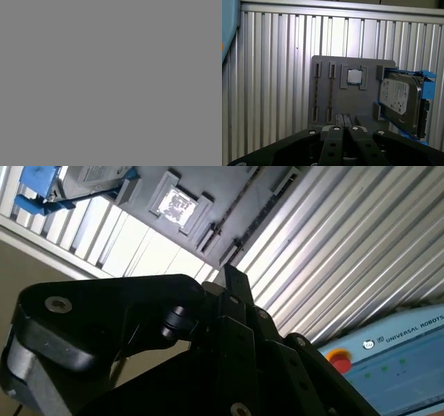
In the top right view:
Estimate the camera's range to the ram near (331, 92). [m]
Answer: Somewhere near 0.367 metres.
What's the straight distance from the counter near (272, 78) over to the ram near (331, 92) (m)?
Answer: roughly 0.147 metres
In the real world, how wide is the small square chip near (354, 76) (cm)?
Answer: Best guess: 3.3 centimetres.
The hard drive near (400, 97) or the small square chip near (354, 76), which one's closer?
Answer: The hard drive, it seems.
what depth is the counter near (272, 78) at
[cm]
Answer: Around 37.0 centimetres.
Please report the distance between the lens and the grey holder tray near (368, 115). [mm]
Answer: Roughly 380 millimetres from the viewpoint.
